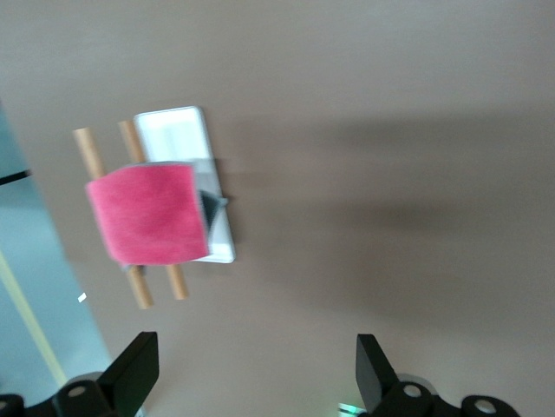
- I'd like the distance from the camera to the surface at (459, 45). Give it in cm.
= 31.4
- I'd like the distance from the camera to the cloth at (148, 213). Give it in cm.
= 39.5
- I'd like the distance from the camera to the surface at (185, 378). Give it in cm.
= 73.7
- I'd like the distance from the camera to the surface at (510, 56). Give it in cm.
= 30.4
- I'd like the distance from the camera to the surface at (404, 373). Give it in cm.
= 50.3
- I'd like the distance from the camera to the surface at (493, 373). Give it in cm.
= 44.8
